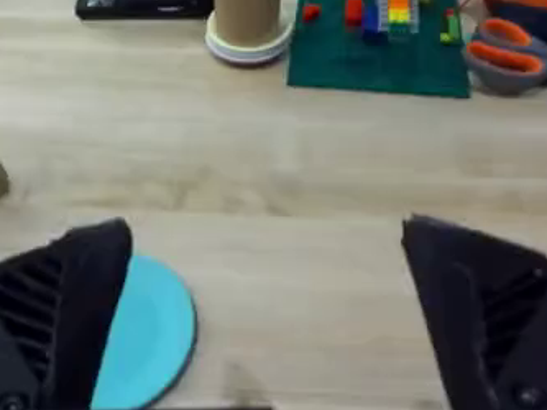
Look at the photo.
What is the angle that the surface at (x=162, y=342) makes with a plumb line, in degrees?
84
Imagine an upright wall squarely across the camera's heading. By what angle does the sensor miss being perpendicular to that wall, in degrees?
36
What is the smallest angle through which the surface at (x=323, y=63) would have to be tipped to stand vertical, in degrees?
88
